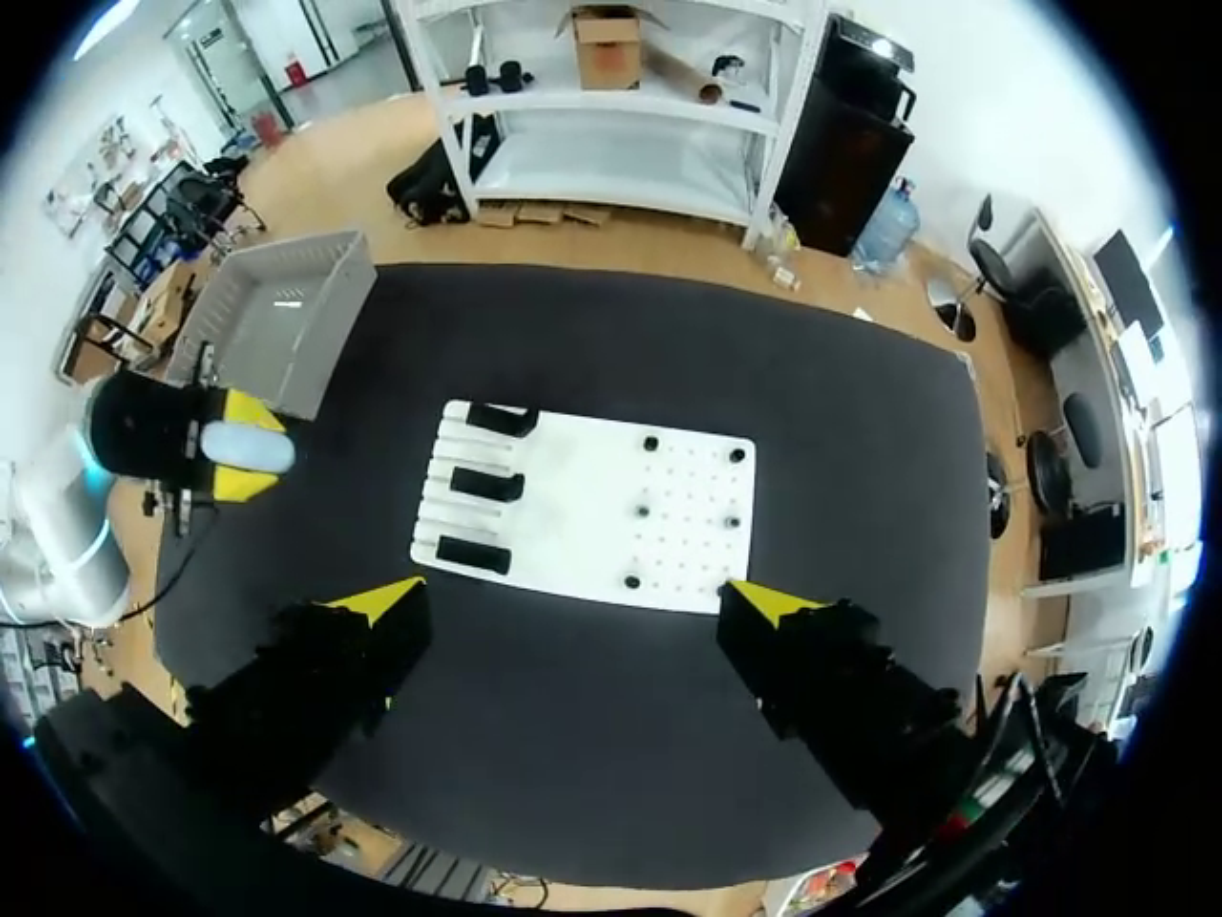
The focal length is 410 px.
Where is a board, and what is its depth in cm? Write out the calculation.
Pixel: (669, 516)
Opposite edges: (573, 597), (597, 419)
Size in the image = sqrt((597 - 573)^2 + (597 - 419)^2) = 180 px
True size: about 15.8 cm
Depth = focal length * true size / size in the image = 410 * 15.8 / 180 = 36.0 cm
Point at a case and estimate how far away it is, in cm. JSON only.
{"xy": [249, 447], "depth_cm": 14.6}
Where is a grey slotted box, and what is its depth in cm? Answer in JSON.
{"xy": [285, 316], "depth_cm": 45.1}
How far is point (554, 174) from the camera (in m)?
1.33
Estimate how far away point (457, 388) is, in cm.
38.8
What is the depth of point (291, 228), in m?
1.60
